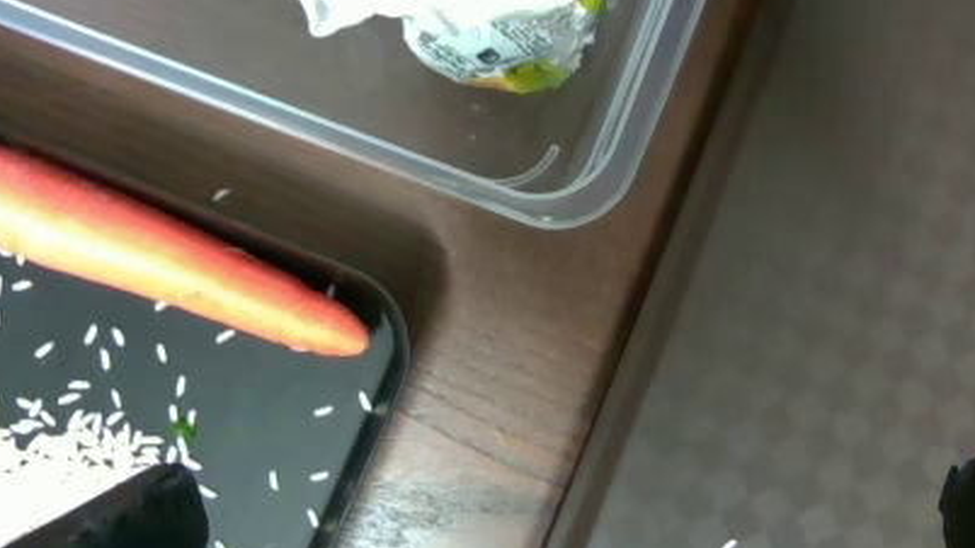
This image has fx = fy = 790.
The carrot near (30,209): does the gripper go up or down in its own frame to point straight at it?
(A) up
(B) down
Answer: (B) down
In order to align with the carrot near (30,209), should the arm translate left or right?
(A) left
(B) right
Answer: (A) left
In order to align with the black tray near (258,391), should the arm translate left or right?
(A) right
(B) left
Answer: (B) left
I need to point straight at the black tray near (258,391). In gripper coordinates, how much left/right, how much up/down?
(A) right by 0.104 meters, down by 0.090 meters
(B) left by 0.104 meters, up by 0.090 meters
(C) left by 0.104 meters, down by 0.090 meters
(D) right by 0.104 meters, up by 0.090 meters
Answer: (C) left by 0.104 meters, down by 0.090 meters
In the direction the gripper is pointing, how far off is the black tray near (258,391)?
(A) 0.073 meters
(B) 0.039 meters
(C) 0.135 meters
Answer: (C) 0.135 meters
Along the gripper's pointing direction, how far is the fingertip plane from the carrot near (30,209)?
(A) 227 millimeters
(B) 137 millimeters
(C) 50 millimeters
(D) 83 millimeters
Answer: (B) 137 millimeters
